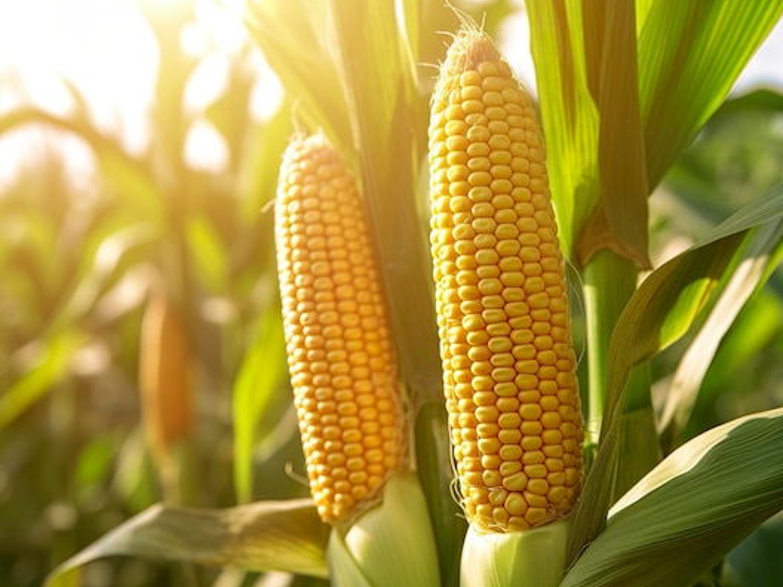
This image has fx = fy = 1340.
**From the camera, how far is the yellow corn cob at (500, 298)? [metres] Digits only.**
0.491

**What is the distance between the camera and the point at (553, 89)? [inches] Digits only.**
20.8

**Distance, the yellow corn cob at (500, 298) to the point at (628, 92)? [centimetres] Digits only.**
9.3

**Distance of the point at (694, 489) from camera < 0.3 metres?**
No.

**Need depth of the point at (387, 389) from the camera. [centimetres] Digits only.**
55.5

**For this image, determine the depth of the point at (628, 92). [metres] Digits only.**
0.507

